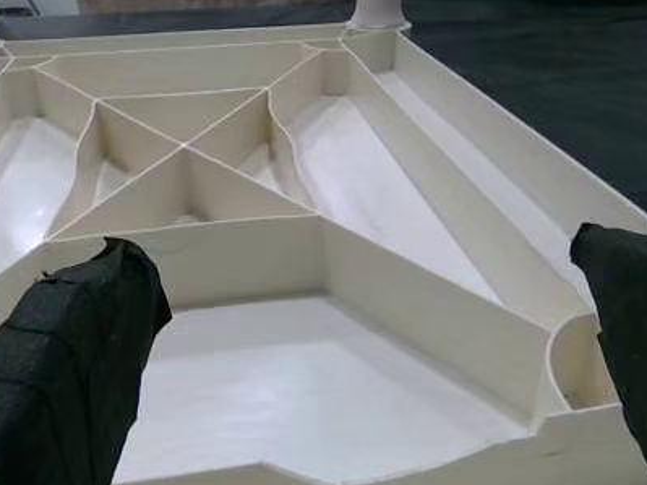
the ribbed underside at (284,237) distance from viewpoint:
10 inches.
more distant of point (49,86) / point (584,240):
Point (49,86).
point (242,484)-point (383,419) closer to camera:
Point (242,484).
